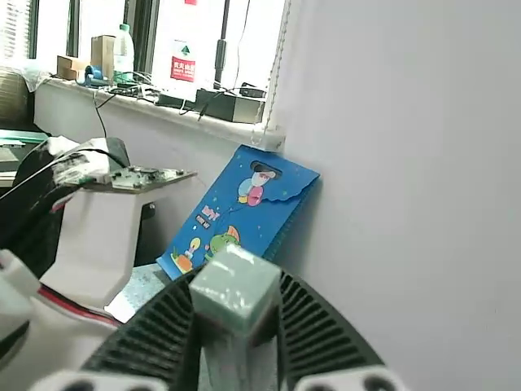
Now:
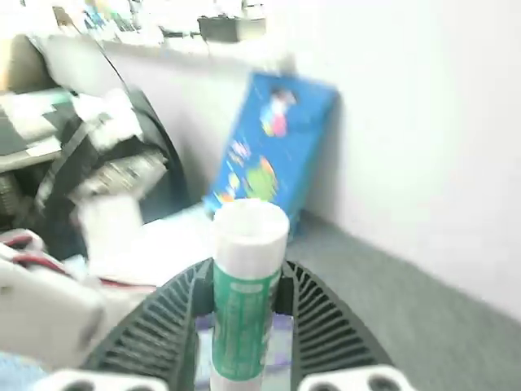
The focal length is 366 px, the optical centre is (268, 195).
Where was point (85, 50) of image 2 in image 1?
[76, 99]
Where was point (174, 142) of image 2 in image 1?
hidden
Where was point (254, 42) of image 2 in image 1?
[246, 118]
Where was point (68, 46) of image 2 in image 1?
[61, 93]
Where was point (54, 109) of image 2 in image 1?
[21, 143]
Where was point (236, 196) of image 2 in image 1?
[193, 261]
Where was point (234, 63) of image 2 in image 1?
[221, 132]
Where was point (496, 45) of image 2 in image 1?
[475, 150]
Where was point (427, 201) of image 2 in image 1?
[394, 298]
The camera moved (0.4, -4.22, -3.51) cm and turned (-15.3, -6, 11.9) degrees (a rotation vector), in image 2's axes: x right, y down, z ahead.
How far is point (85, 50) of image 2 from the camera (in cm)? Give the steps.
Match in image 1: (76, 99)
Lens distortion: small
Corrected for the turn = (76, 99) rotated by (15.3, 6, -11.9) degrees = (81, 35)
Disparity in y = 35 - 50 = -15 px
Pixels from centre = 35 - 195 = -160 px
Depth = (focal length · move down - pixels from centre · move ahead) / disparity = (366 · (-4.22) - (-160) · (-3.51)) / (-15) = (-1544.52 - 561.6) / (-15) = -2106.12 / (-15) = 140.4 cm
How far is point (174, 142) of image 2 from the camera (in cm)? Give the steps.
Match in image 1: hidden, so can't triangulate
Depth by eye ≈ 106.4 cm
